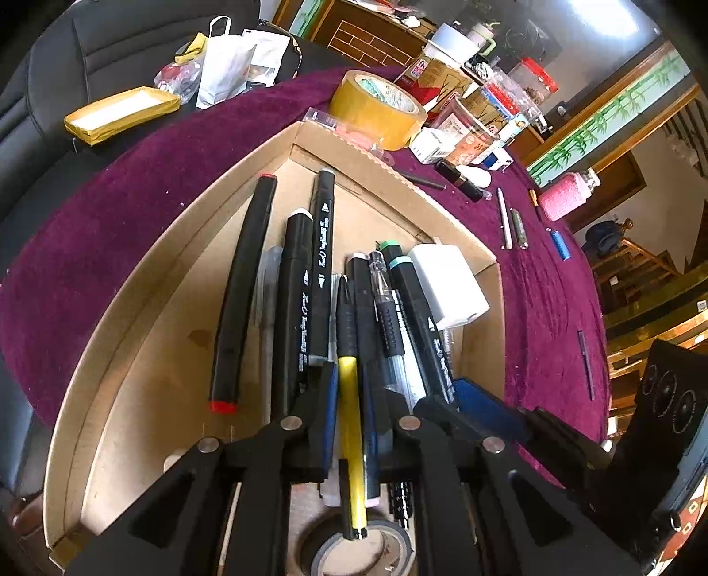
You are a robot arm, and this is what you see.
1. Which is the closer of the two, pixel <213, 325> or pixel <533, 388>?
Pixel <213, 325>
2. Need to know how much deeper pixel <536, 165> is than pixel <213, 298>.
Approx. 37.3in
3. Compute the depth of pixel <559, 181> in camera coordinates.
Approx. 19.1in
